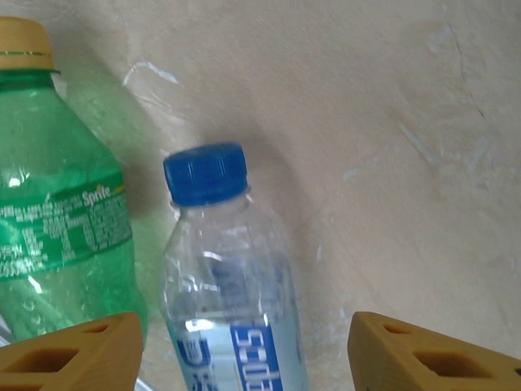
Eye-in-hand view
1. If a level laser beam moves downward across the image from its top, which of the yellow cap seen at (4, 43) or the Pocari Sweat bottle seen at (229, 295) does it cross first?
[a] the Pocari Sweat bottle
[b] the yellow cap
b
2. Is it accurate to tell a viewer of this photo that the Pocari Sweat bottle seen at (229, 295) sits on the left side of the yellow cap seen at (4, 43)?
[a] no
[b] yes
a
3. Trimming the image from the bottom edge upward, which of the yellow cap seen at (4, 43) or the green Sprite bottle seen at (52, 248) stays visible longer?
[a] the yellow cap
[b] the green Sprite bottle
a
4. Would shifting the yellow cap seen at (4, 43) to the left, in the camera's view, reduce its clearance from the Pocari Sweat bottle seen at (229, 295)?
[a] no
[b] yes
a
